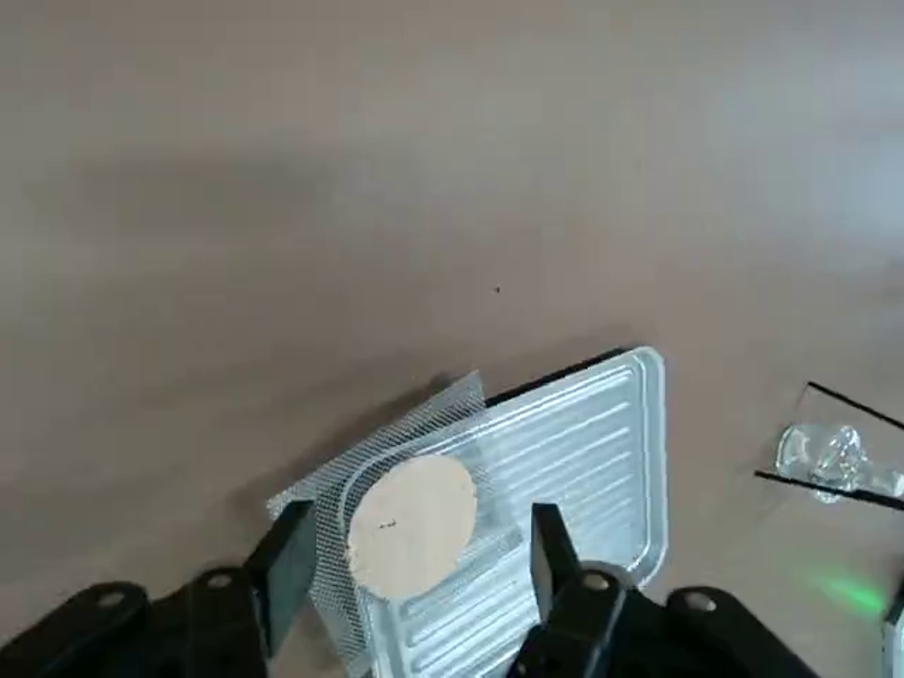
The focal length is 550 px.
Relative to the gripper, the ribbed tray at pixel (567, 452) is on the right.
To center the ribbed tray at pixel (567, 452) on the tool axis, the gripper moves 8.1 cm right and 4.9 cm down.
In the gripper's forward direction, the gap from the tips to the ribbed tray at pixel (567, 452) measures 21.3 cm.
